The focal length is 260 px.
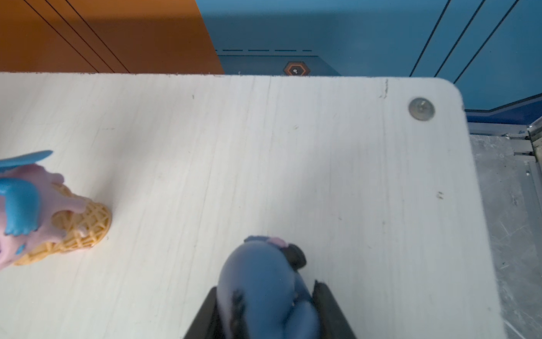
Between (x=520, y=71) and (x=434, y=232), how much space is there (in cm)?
44.3

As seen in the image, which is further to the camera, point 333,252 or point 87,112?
point 87,112

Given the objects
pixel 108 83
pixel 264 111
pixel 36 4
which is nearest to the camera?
pixel 264 111

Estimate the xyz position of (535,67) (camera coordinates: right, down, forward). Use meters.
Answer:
(0.391, -0.141, 0.374)

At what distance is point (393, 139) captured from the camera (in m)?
0.127

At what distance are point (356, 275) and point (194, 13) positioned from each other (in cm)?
38.3

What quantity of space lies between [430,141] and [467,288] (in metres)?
0.060

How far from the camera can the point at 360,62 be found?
40.8cm

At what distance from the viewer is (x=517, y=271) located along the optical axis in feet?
1.325

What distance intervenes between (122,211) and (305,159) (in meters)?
0.098

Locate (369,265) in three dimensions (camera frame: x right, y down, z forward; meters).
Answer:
(0.041, 0.037, 0.111)

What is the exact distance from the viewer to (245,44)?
1.320ft

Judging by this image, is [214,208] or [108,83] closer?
[214,208]

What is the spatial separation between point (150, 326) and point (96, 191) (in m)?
0.072

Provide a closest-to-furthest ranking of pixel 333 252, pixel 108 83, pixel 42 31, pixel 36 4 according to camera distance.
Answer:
pixel 333 252
pixel 108 83
pixel 36 4
pixel 42 31

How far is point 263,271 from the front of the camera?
0.079 meters

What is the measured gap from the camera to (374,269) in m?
0.110

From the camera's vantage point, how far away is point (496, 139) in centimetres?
46.9

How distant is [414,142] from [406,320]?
72 millimetres

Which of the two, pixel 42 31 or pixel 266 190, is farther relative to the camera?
pixel 42 31

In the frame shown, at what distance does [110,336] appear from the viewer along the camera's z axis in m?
0.116

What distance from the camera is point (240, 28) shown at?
0.373 metres

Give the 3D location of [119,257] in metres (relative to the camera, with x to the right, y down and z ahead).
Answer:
(-0.073, 0.039, 0.127)
